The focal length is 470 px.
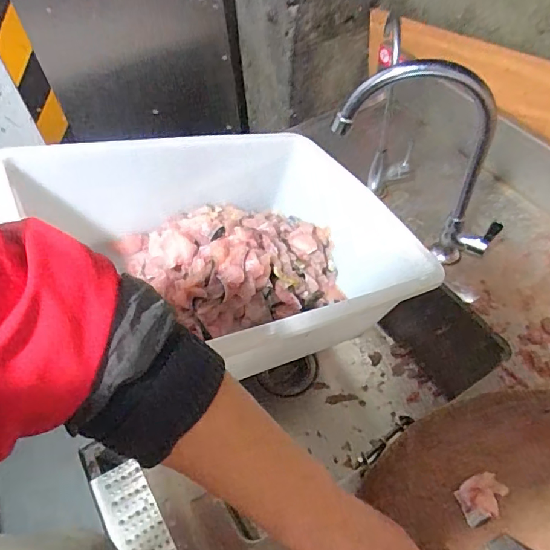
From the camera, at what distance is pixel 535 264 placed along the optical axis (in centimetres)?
68.5

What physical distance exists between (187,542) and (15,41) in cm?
76.1

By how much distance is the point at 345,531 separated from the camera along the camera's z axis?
322 mm

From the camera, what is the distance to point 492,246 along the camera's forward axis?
0.704 meters

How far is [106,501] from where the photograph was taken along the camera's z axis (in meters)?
1.309

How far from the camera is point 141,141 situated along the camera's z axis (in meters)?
0.710

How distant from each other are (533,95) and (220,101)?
25.74 inches

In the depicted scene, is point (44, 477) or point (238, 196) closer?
point (238, 196)

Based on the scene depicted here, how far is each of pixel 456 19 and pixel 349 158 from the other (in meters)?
0.286

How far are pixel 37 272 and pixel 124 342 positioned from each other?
5.9 cm

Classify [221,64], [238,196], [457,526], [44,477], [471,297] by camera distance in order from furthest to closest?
1. [44,477]
2. [221,64]
3. [238,196]
4. [471,297]
5. [457,526]

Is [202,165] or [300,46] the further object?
[300,46]

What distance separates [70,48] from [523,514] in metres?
0.948

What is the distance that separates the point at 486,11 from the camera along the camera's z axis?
72.7cm

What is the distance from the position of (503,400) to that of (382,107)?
58.1 cm

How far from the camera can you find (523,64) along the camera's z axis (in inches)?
26.53

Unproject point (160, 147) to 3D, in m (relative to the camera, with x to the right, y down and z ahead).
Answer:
(-0.178, -0.198, 0.734)

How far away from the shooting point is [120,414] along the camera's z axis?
27.7cm

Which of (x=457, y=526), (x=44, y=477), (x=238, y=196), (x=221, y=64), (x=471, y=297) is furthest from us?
(x=44, y=477)

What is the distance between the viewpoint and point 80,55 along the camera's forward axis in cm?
86.8

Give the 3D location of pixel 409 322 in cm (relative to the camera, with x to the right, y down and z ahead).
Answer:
(25.3, 8.9, 89.1)

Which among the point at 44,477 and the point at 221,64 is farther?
the point at 44,477

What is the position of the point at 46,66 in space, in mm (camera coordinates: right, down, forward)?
(-425, -387, 878)
